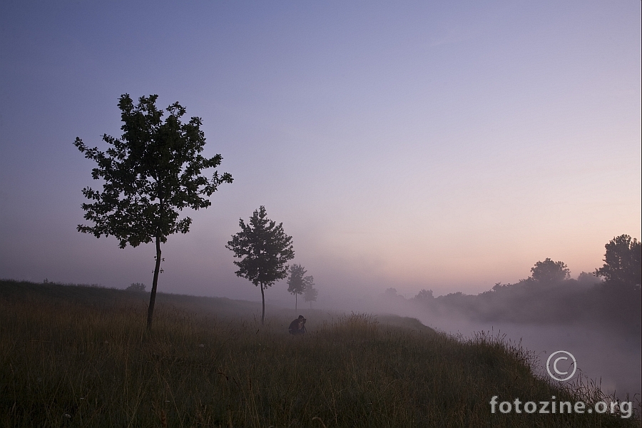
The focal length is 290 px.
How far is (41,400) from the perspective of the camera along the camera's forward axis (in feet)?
11.3

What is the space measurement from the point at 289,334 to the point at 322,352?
236 inches

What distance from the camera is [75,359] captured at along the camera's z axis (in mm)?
5547

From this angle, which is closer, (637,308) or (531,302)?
(637,308)

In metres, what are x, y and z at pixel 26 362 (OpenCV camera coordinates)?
(-4.54, 2.29, 4.51)

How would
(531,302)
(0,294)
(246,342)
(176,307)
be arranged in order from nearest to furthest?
(246,342)
(0,294)
(176,307)
(531,302)

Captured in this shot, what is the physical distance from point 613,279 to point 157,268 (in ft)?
220

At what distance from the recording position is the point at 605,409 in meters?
4.53

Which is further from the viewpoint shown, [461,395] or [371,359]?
[371,359]

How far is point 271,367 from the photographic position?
218 inches

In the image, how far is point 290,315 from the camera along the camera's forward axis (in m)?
40.7

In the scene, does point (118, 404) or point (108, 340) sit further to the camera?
point (108, 340)

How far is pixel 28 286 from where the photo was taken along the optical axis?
20.1 meters

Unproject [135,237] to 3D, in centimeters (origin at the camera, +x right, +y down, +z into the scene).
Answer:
(-613, 77, 967)

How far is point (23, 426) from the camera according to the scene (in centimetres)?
290

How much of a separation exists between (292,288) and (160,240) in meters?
49.6

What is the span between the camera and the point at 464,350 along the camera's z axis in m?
8.80

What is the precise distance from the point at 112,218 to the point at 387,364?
9.37 metres

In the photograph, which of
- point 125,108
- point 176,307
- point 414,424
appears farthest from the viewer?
point 176,307

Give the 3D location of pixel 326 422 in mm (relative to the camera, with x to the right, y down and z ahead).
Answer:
(64, 2482, 3486)

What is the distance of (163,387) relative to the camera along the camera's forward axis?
4.15 metres

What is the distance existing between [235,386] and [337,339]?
670 cm

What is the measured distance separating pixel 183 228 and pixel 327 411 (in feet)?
27.7
